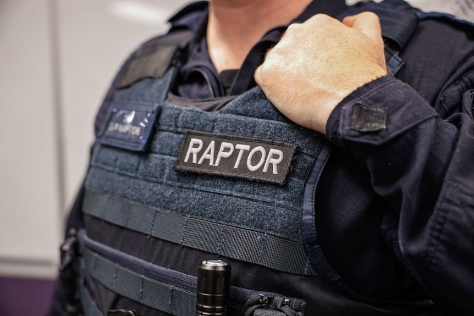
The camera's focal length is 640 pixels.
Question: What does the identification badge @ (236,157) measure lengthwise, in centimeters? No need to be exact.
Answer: 12 cm.

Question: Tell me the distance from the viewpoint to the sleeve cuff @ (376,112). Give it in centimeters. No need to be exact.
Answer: 61 cm.

